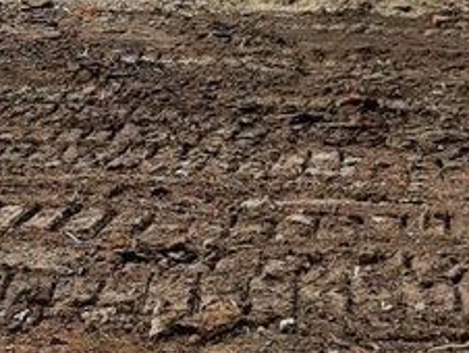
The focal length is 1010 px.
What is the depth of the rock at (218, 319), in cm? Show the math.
Opposite edges: (195, 326), (242, 312)
Real span ≈ 16.3 cm
Span in pixels = √((242 − 195)² + (326 − 312)²) = 49 px
Depth = focal length × real span ÷ span in pixels = 1010 × 16.3 ÷ 49 = 336.0 cm
